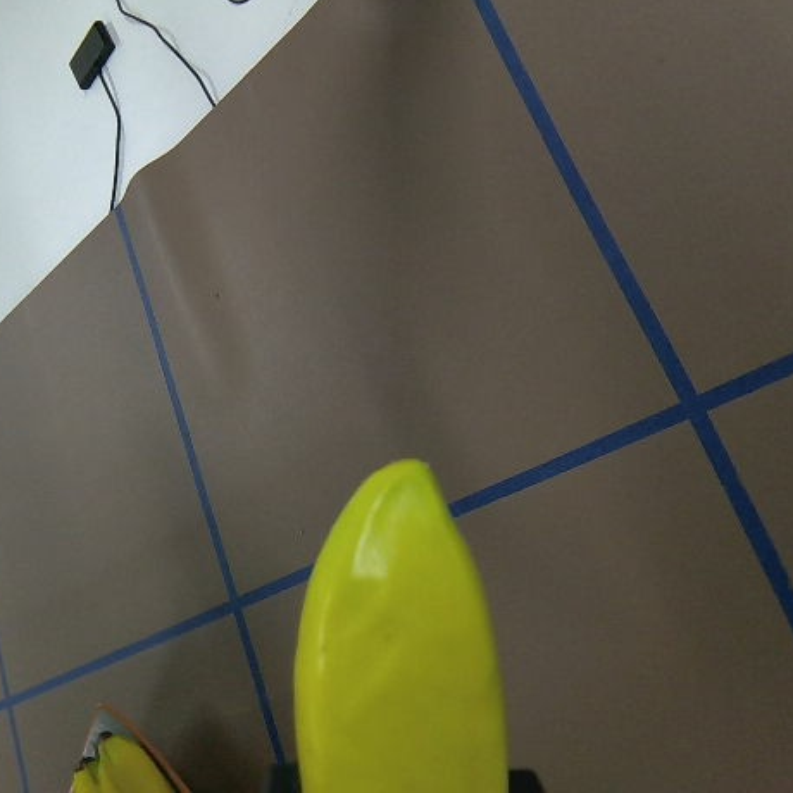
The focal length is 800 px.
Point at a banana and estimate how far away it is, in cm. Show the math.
Pixel: (399, 707)
Edge pixels: (300, 626), (490, 626)
Size in the image = 490 - 300 = 190 px
Physical size ≈ 3.5 cm
Depth = focal length * physical size / size in the image = 800 * 3.5 / 190 = 14.7 cm
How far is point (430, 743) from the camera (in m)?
0.140
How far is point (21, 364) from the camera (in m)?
0.894
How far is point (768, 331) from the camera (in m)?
0.420
